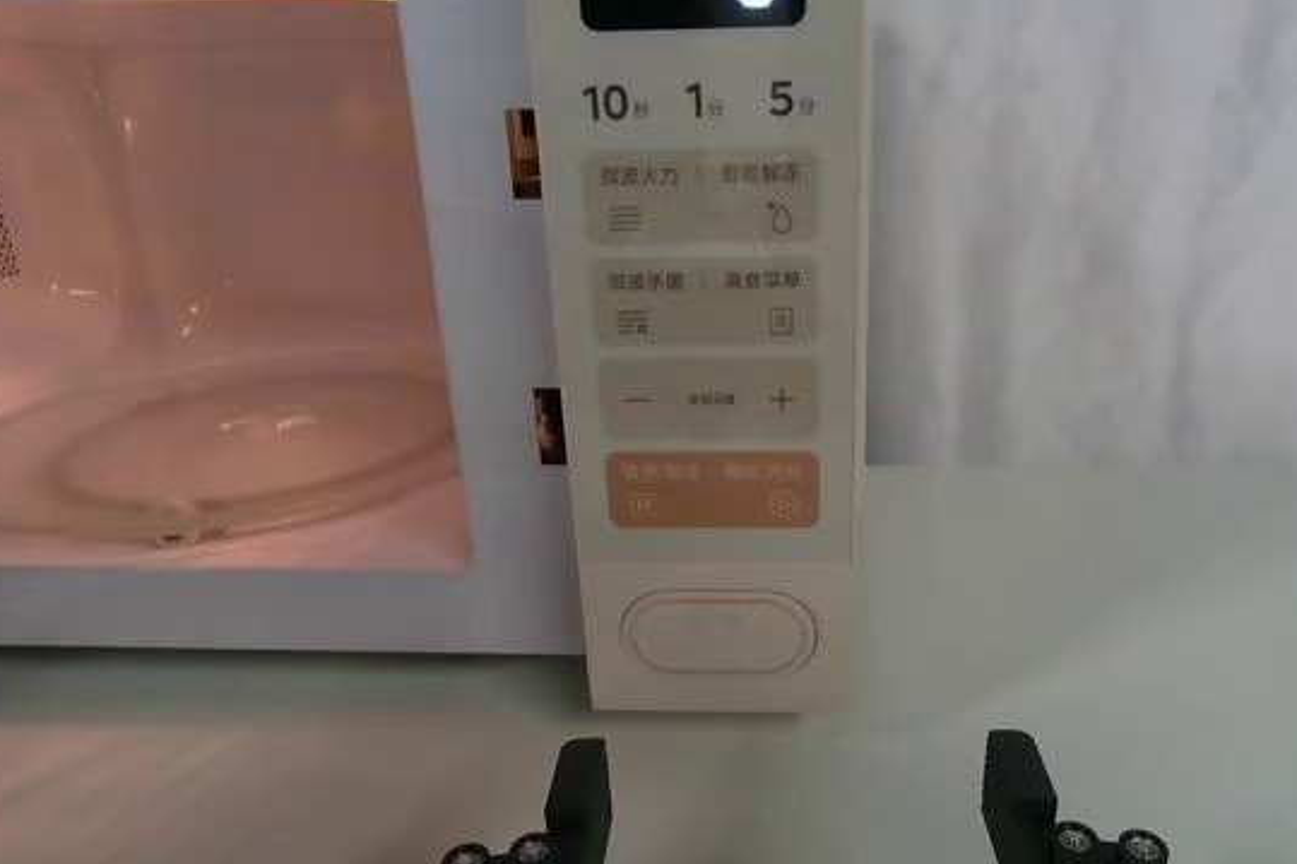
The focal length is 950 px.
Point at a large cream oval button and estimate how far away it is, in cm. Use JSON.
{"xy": [691, 634], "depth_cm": 28.1}
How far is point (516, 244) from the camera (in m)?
0.24
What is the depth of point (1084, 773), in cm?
28.5
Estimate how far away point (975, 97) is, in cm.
51.4
